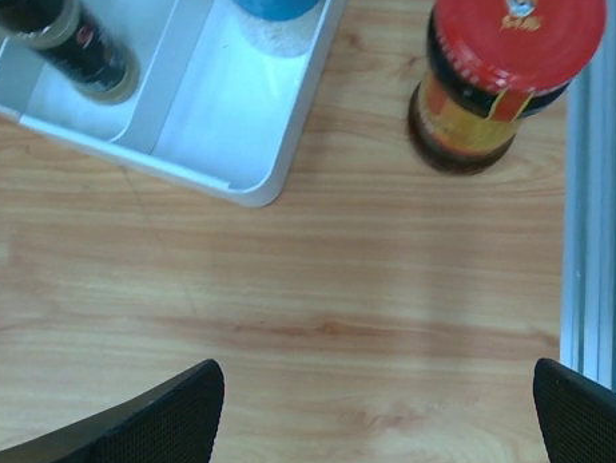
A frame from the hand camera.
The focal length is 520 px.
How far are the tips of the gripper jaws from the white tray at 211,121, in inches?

9.3

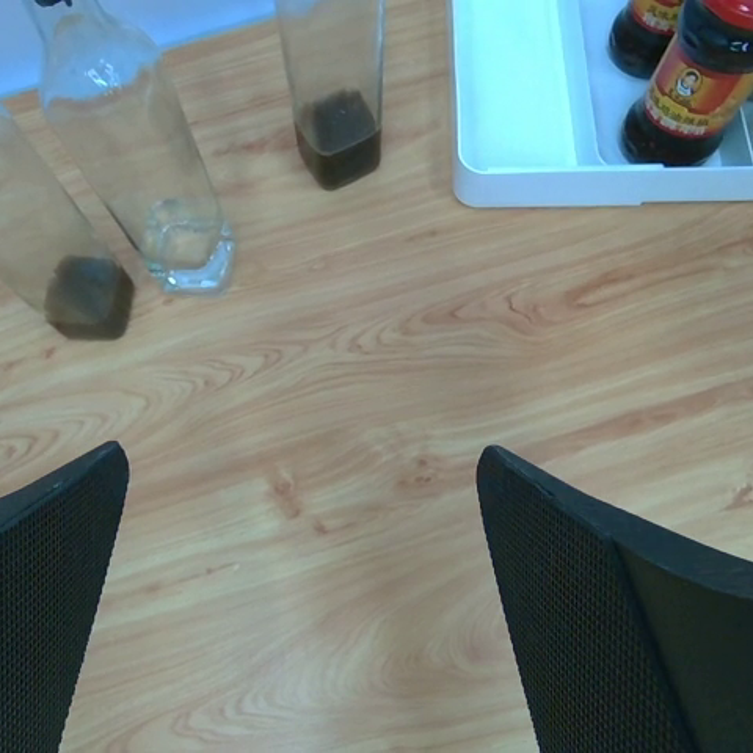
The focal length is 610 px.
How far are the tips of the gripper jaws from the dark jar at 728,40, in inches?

14.6

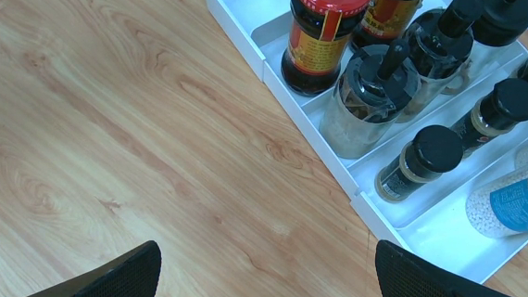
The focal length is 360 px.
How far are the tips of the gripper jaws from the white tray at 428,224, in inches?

11.4

